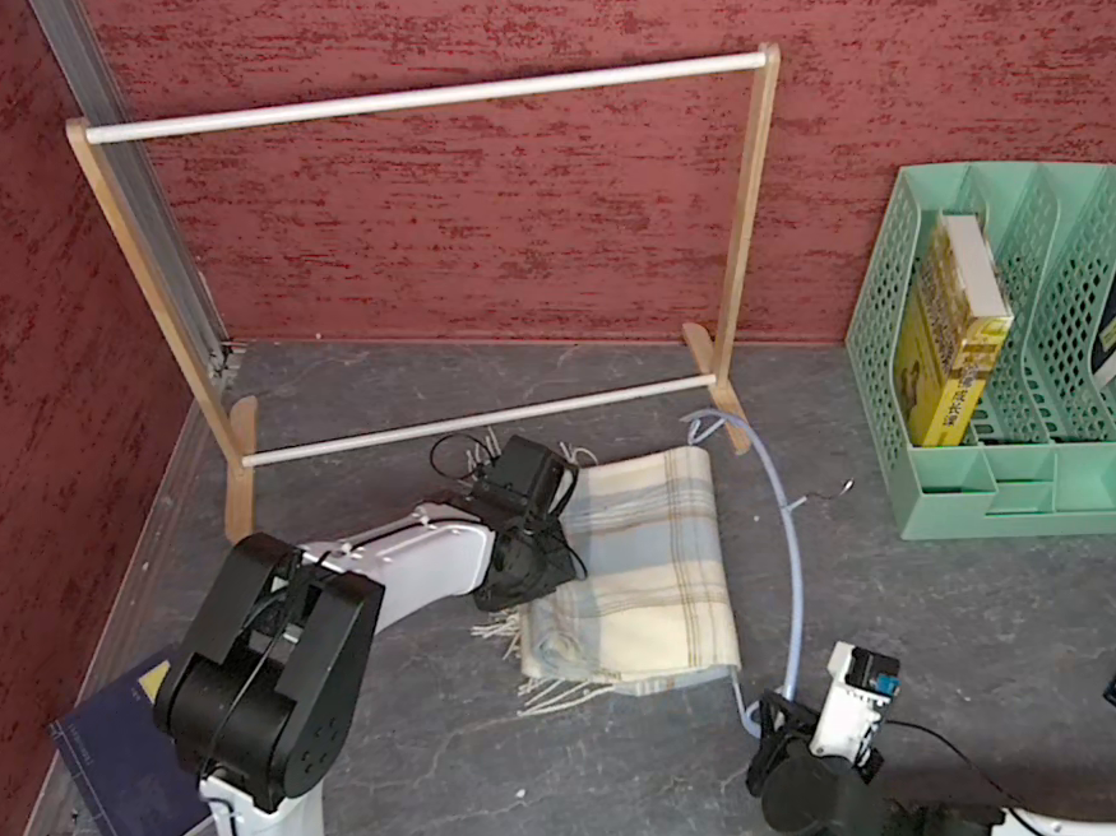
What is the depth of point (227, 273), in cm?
117.8
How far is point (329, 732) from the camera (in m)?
0.527
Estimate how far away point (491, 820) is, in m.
0.851
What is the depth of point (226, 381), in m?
1.219
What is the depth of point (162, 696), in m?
0.516
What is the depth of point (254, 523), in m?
1.047
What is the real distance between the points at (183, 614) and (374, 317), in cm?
45.6
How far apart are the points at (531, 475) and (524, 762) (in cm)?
29.1
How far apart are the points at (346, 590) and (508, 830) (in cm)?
42.7
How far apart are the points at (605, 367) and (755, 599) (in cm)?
38.1
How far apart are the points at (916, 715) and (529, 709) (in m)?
0.386
